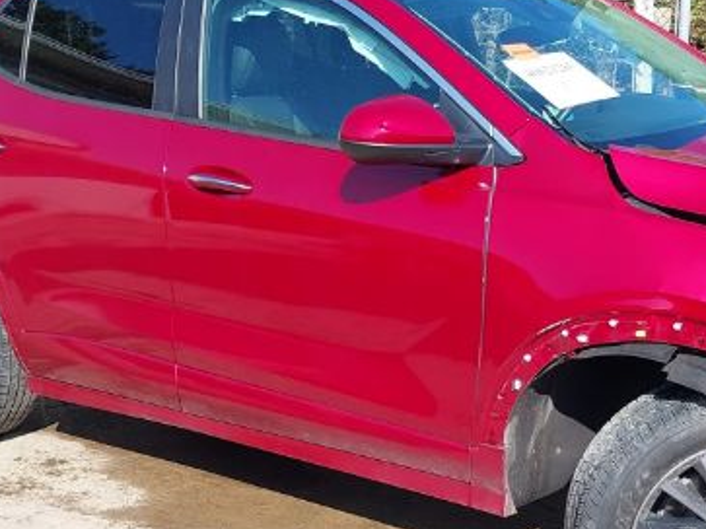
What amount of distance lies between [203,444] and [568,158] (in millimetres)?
2463

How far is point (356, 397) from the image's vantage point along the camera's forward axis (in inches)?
159

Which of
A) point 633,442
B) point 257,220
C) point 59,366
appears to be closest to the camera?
point 633,442

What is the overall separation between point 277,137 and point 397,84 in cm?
44

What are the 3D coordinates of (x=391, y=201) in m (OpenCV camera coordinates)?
(0.11, -0.18, 3.86)

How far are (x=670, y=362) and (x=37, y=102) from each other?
252 cm

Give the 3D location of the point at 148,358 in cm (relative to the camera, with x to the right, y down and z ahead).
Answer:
(-68, 32, 460)

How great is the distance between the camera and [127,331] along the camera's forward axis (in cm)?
463

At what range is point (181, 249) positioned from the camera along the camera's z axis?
436 cm

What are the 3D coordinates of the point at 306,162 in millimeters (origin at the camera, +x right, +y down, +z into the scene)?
(-135, -302, 4064)

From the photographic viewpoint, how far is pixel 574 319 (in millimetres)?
3511

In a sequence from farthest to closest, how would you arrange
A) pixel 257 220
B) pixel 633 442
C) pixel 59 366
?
pixel 59 366, pixel 257 220, pixel 633 442

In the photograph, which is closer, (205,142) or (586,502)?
(586,502)

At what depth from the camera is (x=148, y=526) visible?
4710mm

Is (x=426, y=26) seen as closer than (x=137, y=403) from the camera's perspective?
Yes

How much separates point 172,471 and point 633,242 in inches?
95.9

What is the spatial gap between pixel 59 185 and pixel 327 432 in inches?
51.8

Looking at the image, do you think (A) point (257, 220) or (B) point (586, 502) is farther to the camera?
(A) point (257, 220)

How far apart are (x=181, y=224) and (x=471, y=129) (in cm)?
107

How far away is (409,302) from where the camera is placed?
3.83m

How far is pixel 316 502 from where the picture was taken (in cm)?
488

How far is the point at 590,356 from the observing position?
11.6ft

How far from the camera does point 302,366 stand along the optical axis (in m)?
4.14
